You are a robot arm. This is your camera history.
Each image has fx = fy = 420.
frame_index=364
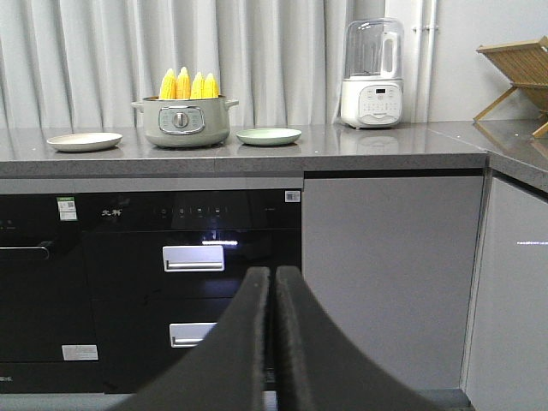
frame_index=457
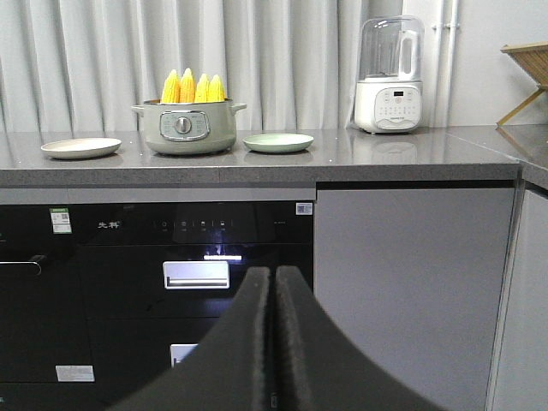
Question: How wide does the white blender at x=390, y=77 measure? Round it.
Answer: 0.2 m

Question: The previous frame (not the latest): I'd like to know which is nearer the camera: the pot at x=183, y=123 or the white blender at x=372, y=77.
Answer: the pot

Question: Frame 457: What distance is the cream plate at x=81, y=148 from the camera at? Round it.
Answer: 1.2 m

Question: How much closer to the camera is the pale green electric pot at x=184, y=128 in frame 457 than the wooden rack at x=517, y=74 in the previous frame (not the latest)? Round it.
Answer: 0.4 m

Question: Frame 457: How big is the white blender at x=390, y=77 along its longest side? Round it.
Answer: 0.4 m

